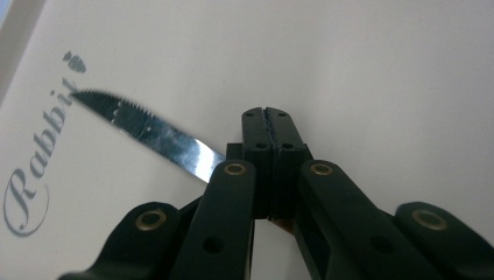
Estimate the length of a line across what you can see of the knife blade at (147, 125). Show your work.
True size ≈ 1.5 cm
Opposite edges: (138, 141), (154, 115)
Size in the image = √((154 − 138)² + (141 − 115)²) = 31 px
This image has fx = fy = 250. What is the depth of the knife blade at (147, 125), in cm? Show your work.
Depth = focal length × true size / size in the image = 250 × 1.5 / 31 = 12.1 cm
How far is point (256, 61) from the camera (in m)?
0.121
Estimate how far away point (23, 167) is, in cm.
13.7
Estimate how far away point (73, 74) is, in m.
0.143
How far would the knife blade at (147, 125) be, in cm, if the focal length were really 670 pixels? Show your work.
Depth = focal length × true size / size in the image = 670 × 1.5 / 31 = 32.4 cm
